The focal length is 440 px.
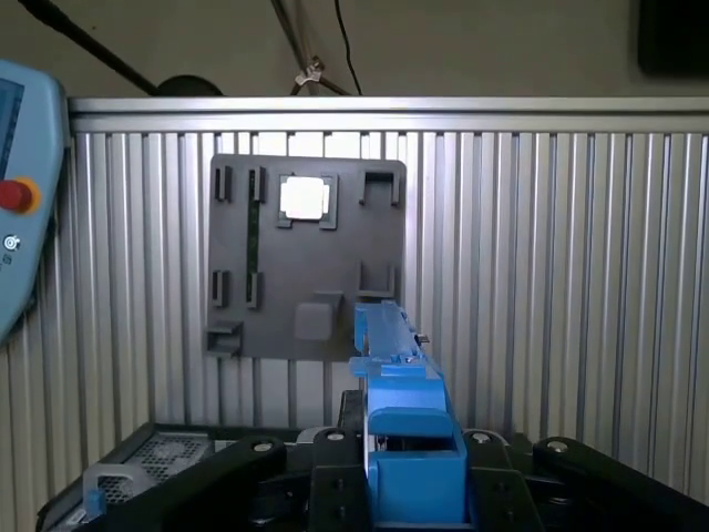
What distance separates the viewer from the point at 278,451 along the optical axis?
0.346ft

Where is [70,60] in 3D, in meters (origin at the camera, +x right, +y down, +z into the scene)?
(-0.831, -0.621, 1.272)

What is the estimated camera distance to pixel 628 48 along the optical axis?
124.7 cm

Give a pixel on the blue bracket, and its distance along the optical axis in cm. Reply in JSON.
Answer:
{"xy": [393, 388], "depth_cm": 11.3}

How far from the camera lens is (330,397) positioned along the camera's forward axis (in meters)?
0.48

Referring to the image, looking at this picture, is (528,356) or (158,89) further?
(158,89)

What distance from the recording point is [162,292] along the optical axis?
0.47m

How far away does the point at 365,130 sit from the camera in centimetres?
46.4

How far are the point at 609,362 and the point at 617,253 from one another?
0.12 meters

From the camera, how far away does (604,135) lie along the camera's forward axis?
462mm

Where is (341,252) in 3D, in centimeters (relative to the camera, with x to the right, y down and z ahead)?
(-1.3, -2.1, 46.2)

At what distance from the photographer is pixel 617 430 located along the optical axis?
1.548 feet

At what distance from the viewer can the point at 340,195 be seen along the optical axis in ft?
1.50

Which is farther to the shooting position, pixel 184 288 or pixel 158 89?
pixel 158 89

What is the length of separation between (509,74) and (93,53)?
3.441ft

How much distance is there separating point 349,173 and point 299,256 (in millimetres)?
101

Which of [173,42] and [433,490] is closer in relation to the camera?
[433,490]

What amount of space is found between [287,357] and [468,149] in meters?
0.29
